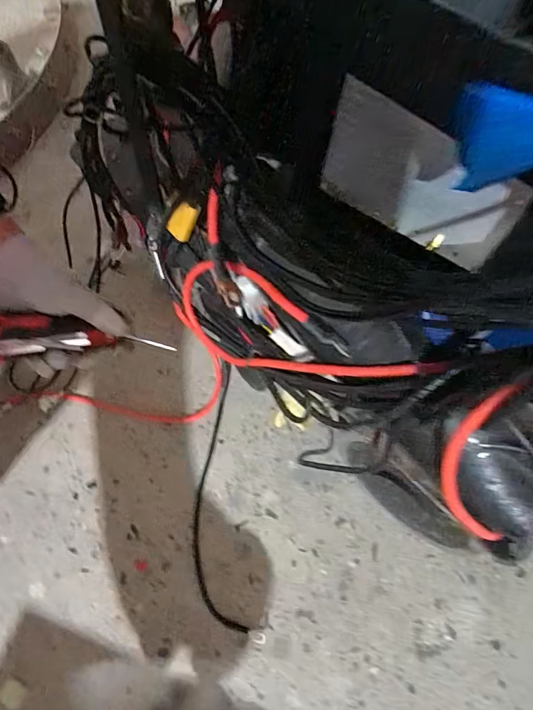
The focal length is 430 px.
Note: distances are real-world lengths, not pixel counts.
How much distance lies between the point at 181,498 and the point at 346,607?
19.5 centimetres

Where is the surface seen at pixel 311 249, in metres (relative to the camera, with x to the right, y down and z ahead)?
(0.028, -0.067, 0.285)

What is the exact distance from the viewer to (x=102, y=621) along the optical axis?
0.378 meters

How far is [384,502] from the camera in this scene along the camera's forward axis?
0.412 metres

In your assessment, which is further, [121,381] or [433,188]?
[121,381]

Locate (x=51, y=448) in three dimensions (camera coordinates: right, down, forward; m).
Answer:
(-0.241, 0.106, 0.449)

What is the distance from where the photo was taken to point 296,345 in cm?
30.0

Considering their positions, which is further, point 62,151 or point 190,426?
point 62,151

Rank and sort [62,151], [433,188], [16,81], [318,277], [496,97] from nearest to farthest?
[496,97]
[433,188]
[318,277]
[16,81]
[62,151]

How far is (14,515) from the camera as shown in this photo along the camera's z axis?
416mm

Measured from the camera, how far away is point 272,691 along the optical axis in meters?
0.365

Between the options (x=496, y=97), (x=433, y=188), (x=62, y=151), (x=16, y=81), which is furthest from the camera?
(x=62, y=151)

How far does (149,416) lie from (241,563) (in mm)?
187

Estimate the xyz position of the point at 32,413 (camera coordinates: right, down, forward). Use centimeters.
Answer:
(-27.0, 6.8, 46.3)

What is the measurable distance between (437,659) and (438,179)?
1.343ft

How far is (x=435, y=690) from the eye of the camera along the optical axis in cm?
37.6

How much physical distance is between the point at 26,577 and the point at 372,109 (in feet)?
1.563

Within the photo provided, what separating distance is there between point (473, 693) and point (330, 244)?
41.4cm

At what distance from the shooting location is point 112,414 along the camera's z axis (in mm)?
468

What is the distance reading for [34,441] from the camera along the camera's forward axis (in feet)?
1.481

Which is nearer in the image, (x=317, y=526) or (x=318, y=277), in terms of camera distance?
(x=318, y=277)

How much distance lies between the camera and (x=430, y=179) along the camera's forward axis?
219 mm

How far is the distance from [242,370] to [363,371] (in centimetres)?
19.6
